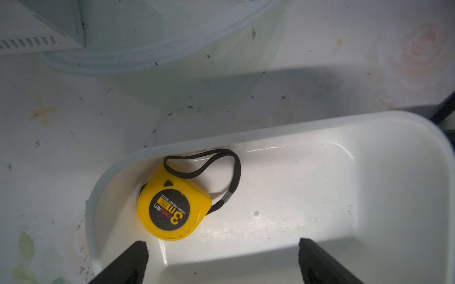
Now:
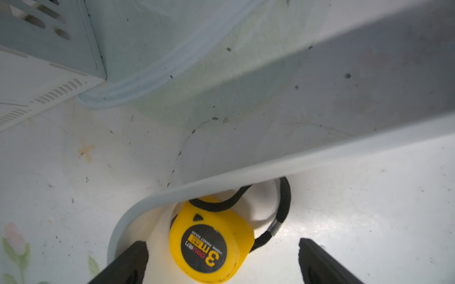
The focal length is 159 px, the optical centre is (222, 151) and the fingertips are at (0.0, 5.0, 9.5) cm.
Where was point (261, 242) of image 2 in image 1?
[216, 207]
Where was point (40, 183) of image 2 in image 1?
out of view
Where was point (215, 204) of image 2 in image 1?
[184, 173]
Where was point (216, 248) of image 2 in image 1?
[181, 209]
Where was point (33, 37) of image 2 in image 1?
out of view
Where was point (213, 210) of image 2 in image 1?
[183, 177]
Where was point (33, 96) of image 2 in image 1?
out of view
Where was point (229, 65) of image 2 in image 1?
[207, 68]
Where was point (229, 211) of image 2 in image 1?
[193, 182]
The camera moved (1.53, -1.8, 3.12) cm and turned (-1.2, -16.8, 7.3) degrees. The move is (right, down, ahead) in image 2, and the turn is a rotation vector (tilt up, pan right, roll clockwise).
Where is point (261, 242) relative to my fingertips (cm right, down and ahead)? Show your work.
In image 1: (216, 207)
Lens distortion: small
Corrected for the turn = (216, 207) rotated by (1.2, 16.8, -7.3) degrees = (271, 203)
Shift in y = 203 − 242 = -39 px
Pixels from centre = 203 − 151 = 52 px
Depth = (focal length × move down − pixels from centre × move ahead) / shift = (159 × (-1.8) − 52 × 3.12) / (-39) = (-286.2 − 162.24) / (-39) = -448.44 / (-39) = 11.5 cm
Right of the camera ≈ 2.8 cm
Down from the camera ≈ 6.1 cm
Offset = (right, down, depth) − fingertips = (2.8, 6.1, 11.5) − (0.0, 5.0, 9.5) = (2.8, 1.1, 2.0) cm
Between the fingers? no
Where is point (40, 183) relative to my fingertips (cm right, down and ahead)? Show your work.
In image 1: out of view, so can't triangulate
Depth by eye ≈ 18.4 cm
Right of the camera ≈ -21.1 cm
Down from the camera ≈ 3.3 cm
Offset = (right, down, depth) − fingertips = (-21.1, 3.3, 18.4) − (0.0, 5.0, 9.5) = (-21.1, -1.7, 8.9) cm
Between the fingers? no
